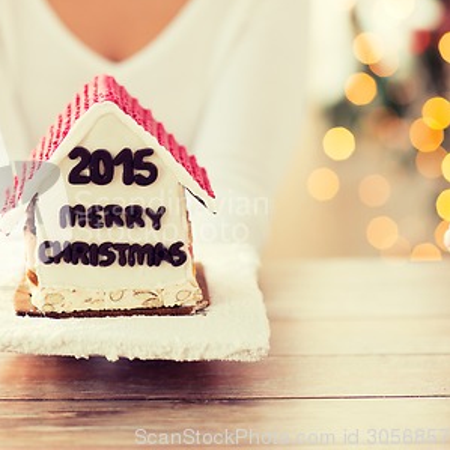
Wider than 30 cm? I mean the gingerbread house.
No.
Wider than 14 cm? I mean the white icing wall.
No.
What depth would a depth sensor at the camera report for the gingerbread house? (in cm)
119.7 cm.
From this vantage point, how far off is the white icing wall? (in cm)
119.1 cm.
